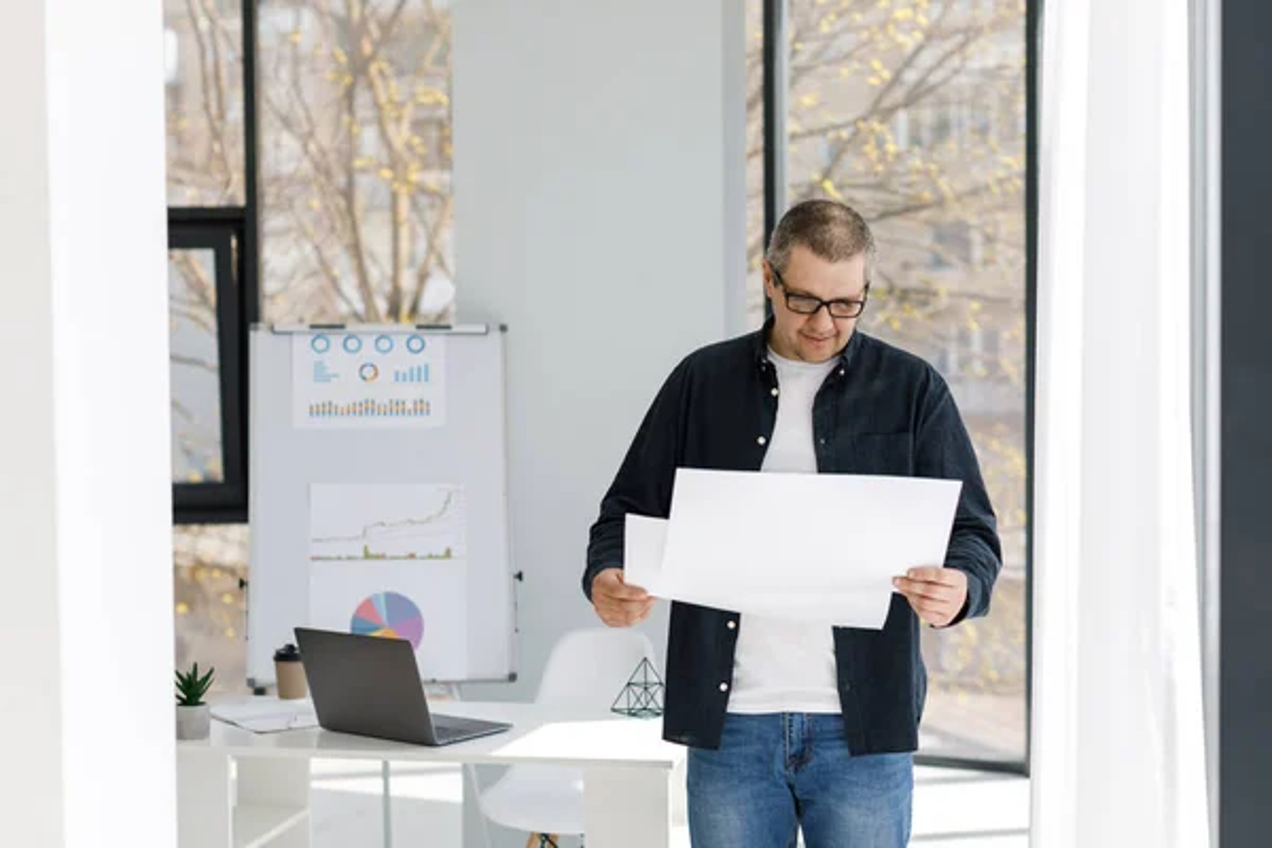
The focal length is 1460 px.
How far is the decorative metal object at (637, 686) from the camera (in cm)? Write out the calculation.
Edge pixels: (643, 656), (643, 718)
True size ≈ 16.8 cm
Size in pixels = 718 - 656 = 62 px
Depth = focal length · true size / size in pixels = 1460 · 16.8 / 62 = 395.6 cm
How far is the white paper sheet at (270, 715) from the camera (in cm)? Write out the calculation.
Edge pixels: (210, 714), (315, 714)
True size ≈ 24.0 cm
Size in pixels = 315 - 210 = 105 px
Depth = focal length · true size / size in pixels = 1460 · 24.0 / 105 = 333.7 cm
